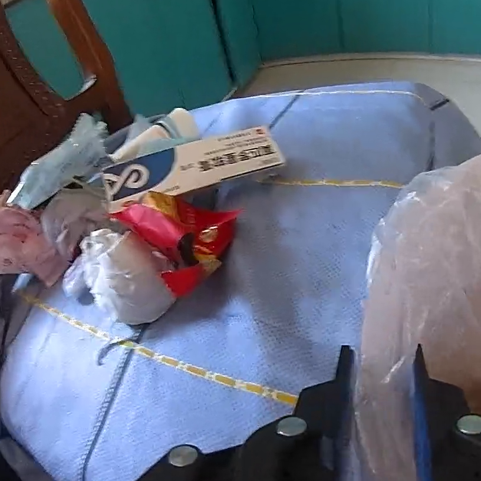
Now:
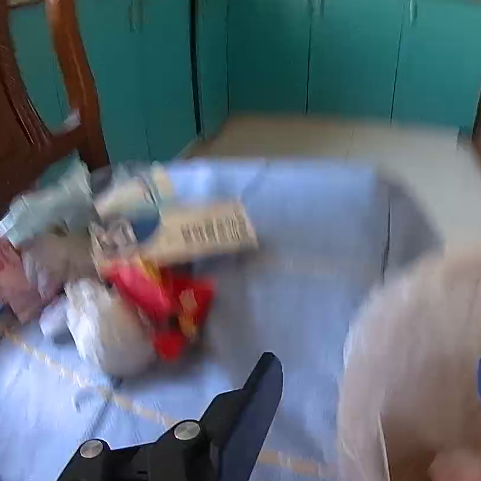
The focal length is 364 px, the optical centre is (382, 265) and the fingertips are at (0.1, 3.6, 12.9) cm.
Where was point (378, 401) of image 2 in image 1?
[416, 327]
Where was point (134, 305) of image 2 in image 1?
[151, 247]
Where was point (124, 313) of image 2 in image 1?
[141, 258]
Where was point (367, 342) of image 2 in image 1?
[398, 248]
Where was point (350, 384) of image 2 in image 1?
[377, 305]
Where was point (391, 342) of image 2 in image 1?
[427, 250]
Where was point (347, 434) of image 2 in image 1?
[373, 370]
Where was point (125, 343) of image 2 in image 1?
[145, 291]
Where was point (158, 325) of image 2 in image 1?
[177, 264]
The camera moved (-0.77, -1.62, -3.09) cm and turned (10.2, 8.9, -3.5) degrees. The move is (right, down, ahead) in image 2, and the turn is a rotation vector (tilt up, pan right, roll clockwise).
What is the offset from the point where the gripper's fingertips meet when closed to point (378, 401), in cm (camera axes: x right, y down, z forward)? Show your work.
Match in image 1: (416, 327)
Lens distortion: small
Corrected for the turn = (416, 327) rotated by (-10.2, -8.9, 3.5) degrees = (353, 397)
Parallax in x = 353 - 378 = -25 px
Pixels from centre = 353 - 382 = -29 px
Depth = (focal length * move right - pixels from centre * move ahead) / parallax = (364 * (-0.77) - (-29) * (-3.09)) / (-25) = (-280.28 - 89.61) / (-25) = -369.89 / (-25) = 14.8 cm
Right of the camera ≈ -0.2 cm
Down from the camera ≈ 5.8 cm
Offset = (right, down, depth) - fingertips = (-0.2, 5.8, 14.8) - (0.1, 3.6, 12.9) = (-0.3, 2.2, 1.9) cm
Between the fingers? no
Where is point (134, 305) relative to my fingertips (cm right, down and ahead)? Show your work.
Match in image 1: (151, 247)
Lens distortion: too large to triangulate
Depth ≈ 17.7 cm
Right of the camera ≈ -14.6 cm
Down from the camera ≈ 2.4 cm
Offset = (right, down, depth) - fingertips = (-14.6, 2.4, 17.7) - (0.1, 3.6, 12.9) = (-14.7, -1.2, 4.8) cm
Between the fingers? no
